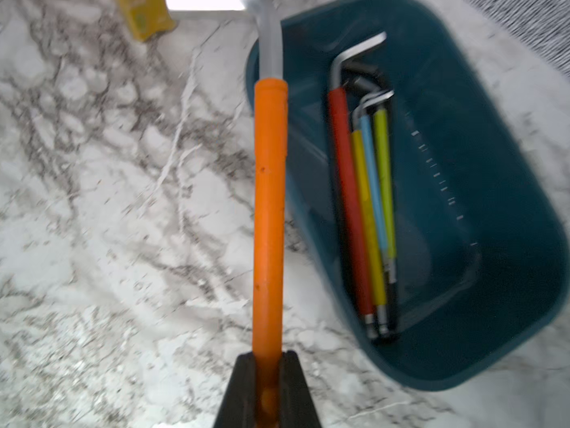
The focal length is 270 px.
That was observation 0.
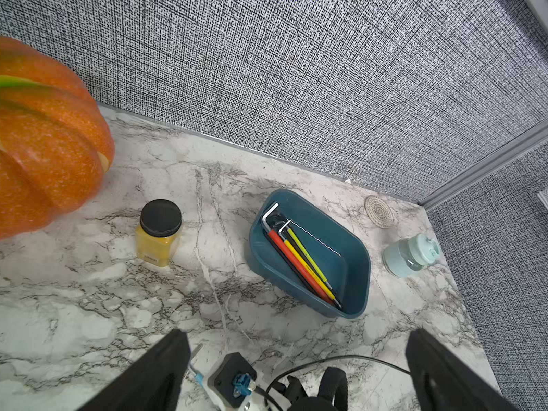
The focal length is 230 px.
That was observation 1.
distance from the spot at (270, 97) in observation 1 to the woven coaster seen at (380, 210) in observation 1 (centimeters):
43.1
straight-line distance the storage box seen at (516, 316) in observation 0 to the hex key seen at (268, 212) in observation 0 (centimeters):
21.0
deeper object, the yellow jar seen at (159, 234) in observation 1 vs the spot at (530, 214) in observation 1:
spot at (530, 214) in observation 1
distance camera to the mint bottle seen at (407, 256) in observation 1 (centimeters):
50.4
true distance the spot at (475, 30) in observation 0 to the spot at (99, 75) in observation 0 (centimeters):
39.8
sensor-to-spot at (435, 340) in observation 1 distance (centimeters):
7.9
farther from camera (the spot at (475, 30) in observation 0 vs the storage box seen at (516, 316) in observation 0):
spot at (475, 30) in observation 0
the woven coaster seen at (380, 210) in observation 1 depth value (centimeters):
65.6
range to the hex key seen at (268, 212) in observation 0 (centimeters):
8.5
